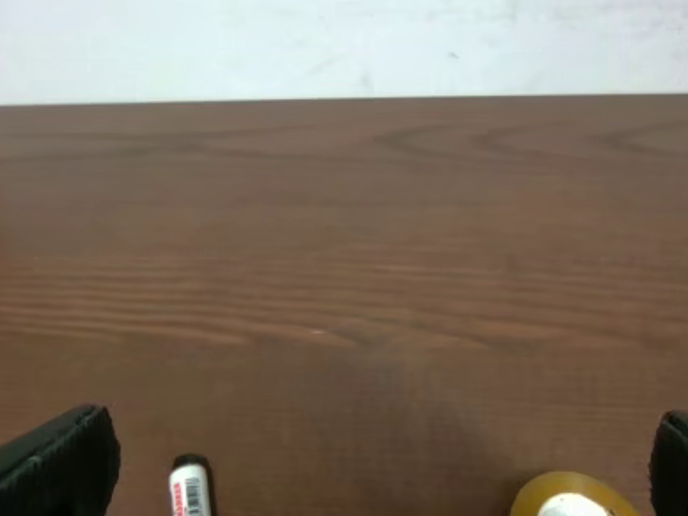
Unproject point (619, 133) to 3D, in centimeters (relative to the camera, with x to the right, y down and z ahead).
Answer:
(25.0, -11.2, 50.2)

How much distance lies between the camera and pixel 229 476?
275 millimetres

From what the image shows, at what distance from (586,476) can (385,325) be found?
0.135m

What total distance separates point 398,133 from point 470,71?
10.8 cm

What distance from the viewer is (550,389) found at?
11.58 inches

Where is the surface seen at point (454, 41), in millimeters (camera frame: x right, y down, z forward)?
(109, -211, 549)

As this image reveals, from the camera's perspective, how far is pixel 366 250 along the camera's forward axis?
0.402m

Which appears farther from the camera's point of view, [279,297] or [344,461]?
[279,297]

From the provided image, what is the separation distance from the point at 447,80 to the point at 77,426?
546 mm

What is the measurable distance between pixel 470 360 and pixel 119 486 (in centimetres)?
18.4

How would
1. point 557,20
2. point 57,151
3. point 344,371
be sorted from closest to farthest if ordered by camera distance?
1. point 344,371
2. point 557,20
3. point 57,151

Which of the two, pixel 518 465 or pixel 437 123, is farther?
pixel 437 123

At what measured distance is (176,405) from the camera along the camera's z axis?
0.312 metres

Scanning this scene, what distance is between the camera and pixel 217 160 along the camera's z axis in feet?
1.730

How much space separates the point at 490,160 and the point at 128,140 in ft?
1.153

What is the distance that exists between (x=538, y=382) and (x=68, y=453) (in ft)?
0.846

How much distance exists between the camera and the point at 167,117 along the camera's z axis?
613 millimetres

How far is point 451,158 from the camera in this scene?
0.493 meters

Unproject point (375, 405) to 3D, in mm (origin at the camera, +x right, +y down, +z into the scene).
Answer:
(16, 75, 299)

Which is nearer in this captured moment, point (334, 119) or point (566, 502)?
point (566, 502)

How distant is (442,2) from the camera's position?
20.82 inches

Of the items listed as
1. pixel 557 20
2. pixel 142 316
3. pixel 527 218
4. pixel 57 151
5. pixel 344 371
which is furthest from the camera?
pixel 57 151

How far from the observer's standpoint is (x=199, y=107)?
24.71 inches
